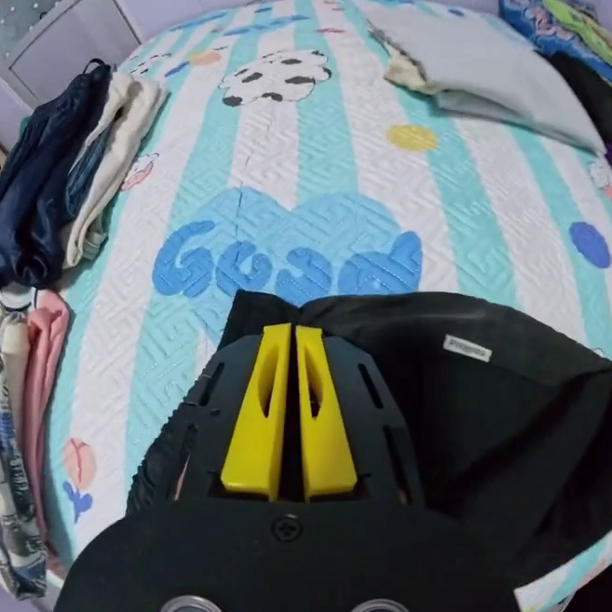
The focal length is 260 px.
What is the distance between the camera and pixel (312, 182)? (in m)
0.264

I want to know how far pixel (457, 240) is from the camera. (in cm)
22.7

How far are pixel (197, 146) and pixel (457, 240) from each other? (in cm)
33.8

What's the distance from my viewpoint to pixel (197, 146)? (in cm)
30.4

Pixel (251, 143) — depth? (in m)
0.292

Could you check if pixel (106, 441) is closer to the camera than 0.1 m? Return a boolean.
False

